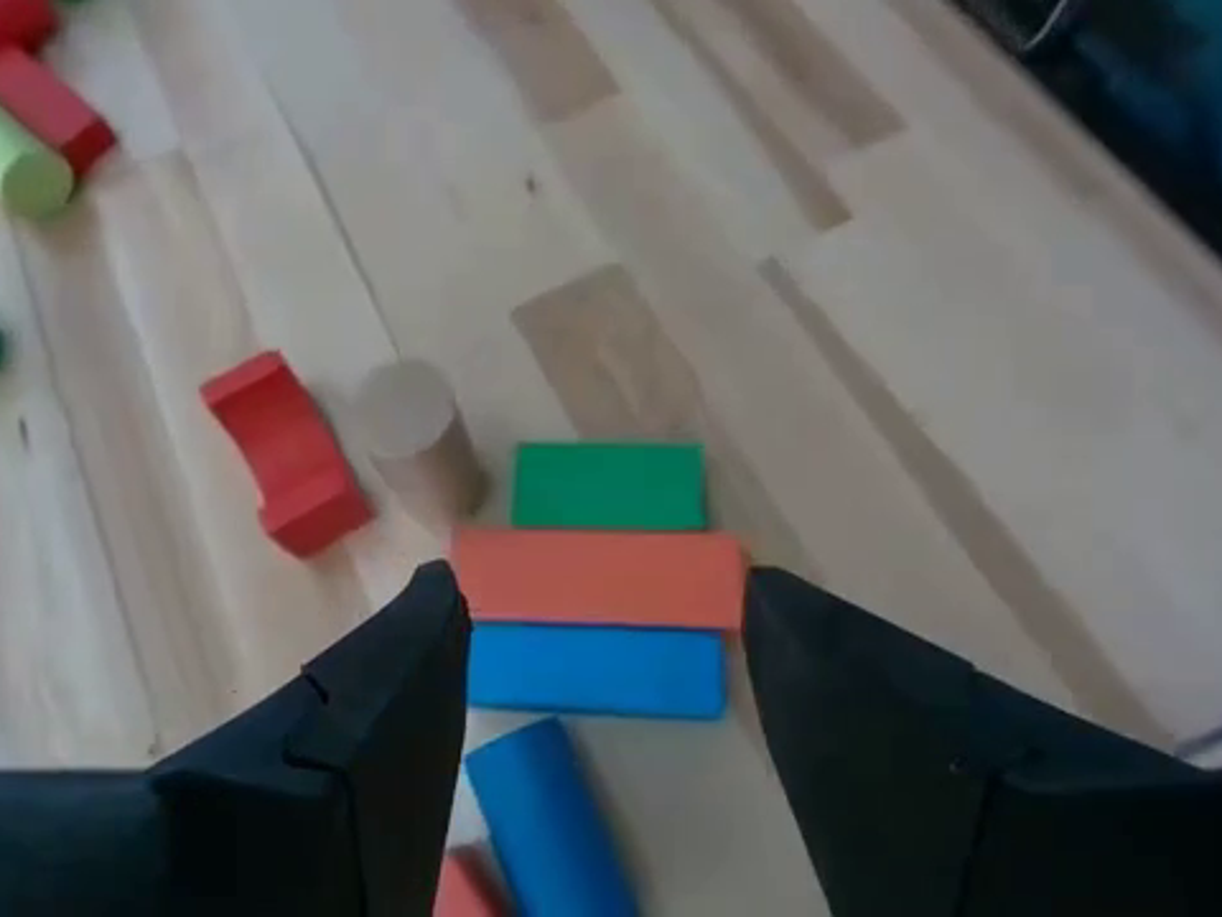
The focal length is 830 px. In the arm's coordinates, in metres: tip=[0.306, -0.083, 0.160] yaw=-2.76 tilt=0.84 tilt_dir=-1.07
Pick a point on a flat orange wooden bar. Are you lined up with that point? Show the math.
Flat orange wooden bar: at (596, 574)
Where the gripper would land if it went straight down: (634, 769)
Gap right in the picture ≈ -0.008 m
Gap up in the picture ≈ 0.054 m
Picture right, in the arm's axes = (cos(yaw), sin(yaw)) = (cos(-2.76), sin(-2.76)) = (-0.928, -0.372)
Picture up, in the arm's axes = (-sin(yaw), cos(yaw)) = (0.372, -0.928)
Move = gap right × picture right + gap up × picture up = -0.008 × (-0.928, -0.372) + 0.054 × (0.372, -0.928) = (0.028, -0.047) m
New position = tip + move = (0.306, -0.083) + (0.028, -0.047) = (0.334, -0.130) m
Distance to move = √(0.028² + (-0.047)²) = 0.055 m
Lined up (within 0.02 m)? 0.055 ≥ 0.02, so no
